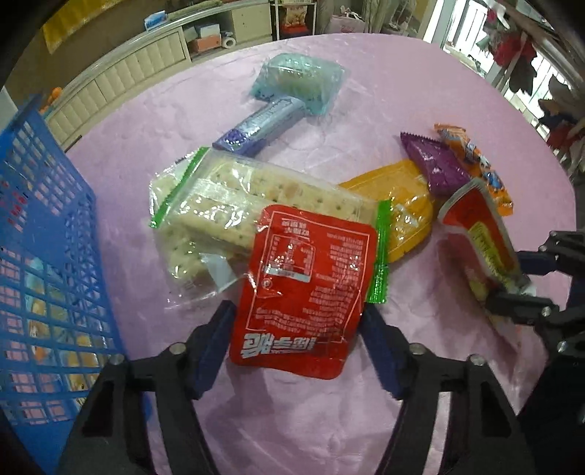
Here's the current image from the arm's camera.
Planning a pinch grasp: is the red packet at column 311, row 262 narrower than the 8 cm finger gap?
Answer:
Yes.
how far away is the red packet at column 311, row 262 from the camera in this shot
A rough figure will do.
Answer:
10 cm.
